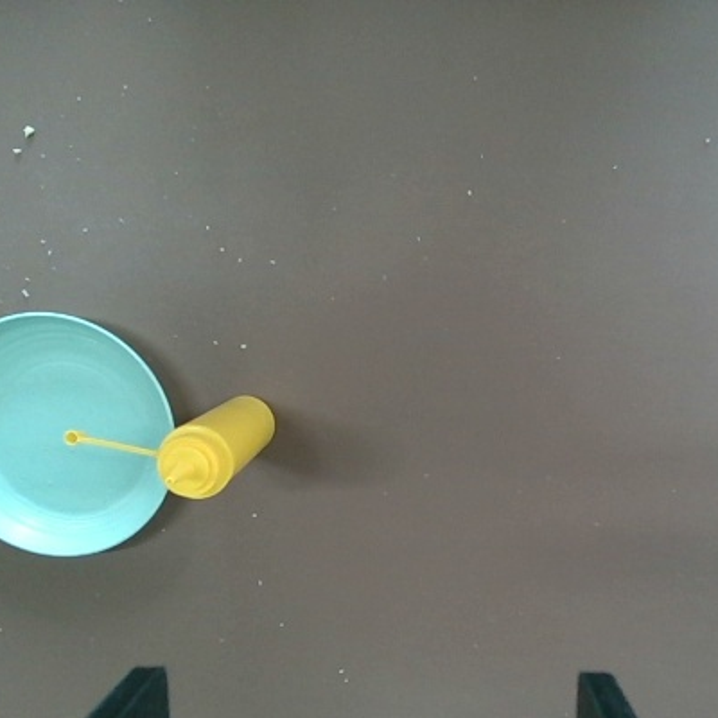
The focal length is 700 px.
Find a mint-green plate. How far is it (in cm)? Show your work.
Location: (29, 377)
Edge pixels: (33, 551), (64, 314)
Size in pixels = √((64 - 33)² + (551 - 314)²) = 239 px
Actual size ≈ 19.7 cm
Distance from the camera = focal length × actual size / size in pixels = 700 × 19.7 / 239 = 57.7 cm
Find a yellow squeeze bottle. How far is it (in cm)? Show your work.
Location: (209, 449)
Edge pixels: (191, 421), (239, 469)
Size in pixels = √((239 - 191)² + (469 - 421)²) = 68 px
Actual size ≈ 4.4 cm
Distance from the camera = focal length × actual size / size in pixels = 700 × 4.4 / 68 = 45.3 cm
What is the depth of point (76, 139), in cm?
52.9
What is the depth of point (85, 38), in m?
0.515
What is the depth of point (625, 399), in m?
0.565
